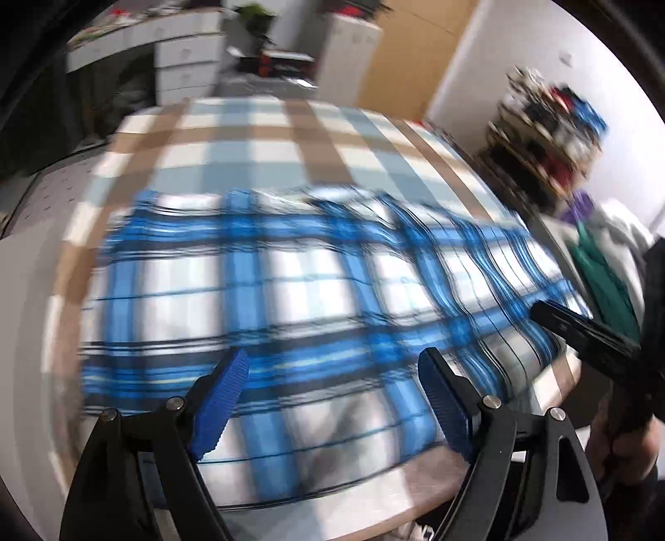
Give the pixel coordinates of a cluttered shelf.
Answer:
[548,137]

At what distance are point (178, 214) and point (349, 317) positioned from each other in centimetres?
14.3

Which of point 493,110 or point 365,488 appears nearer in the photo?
point 365,488

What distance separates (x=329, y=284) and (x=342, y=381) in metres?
0.064

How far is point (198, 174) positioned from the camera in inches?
9.52

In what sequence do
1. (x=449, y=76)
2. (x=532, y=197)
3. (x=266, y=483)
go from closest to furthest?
1. (x=266, y=483)
2. (x=532, y=197)
3. (x=449, y=76)

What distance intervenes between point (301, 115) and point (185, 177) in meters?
0.268

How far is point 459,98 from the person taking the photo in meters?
1.385

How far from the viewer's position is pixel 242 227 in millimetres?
172

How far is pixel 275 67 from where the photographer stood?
753 millimetres

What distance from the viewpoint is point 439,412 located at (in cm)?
8.6

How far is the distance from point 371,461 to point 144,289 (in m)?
0.172

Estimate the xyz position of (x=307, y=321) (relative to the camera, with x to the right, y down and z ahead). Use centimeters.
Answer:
(-1.5, 2.3, 15.6)

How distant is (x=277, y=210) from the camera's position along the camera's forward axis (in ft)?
0.616

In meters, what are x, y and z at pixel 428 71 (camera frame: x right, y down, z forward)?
(0.731, -1.615, 1.365)

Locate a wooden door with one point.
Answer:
(407, 54)

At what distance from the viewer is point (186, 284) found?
0.459 feet

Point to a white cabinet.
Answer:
(348, 54)

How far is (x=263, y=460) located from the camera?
112 millimetres

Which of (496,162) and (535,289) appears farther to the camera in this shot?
(496,162)
